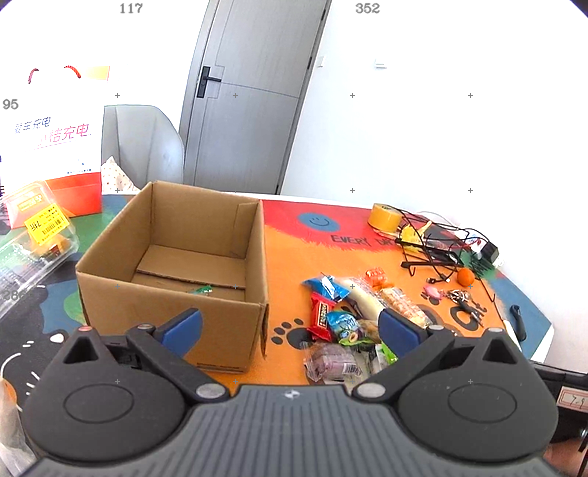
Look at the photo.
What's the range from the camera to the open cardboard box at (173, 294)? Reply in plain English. It's roughly 6.7 inches from the lens.
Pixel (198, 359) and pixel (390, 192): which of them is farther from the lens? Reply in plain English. Probably pixel (390, 192).
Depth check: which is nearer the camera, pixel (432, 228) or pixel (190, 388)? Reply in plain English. pixel (190, 388)
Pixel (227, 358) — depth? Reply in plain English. Roughly 8.3 inches.
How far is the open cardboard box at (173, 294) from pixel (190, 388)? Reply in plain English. I get 4.9 inches.
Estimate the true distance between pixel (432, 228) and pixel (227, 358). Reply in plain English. That's roughly 30.8 inches.
